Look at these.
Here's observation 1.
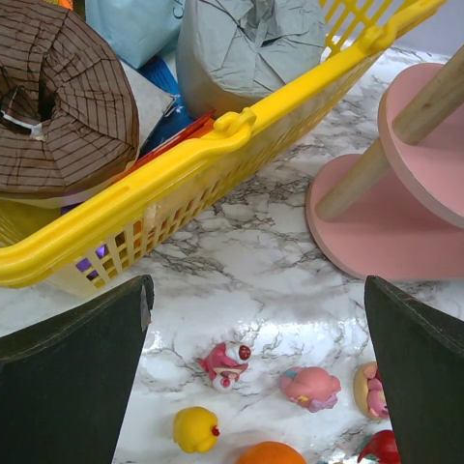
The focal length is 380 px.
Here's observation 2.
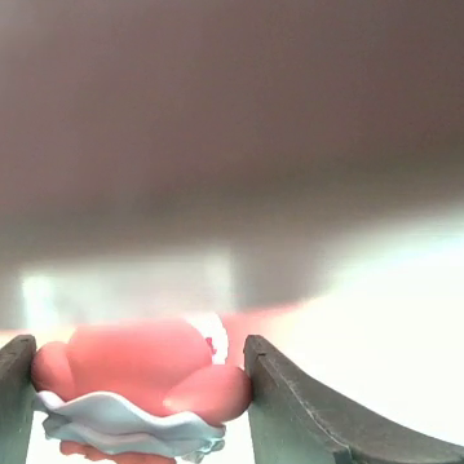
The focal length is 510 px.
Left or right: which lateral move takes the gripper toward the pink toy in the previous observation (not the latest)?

right

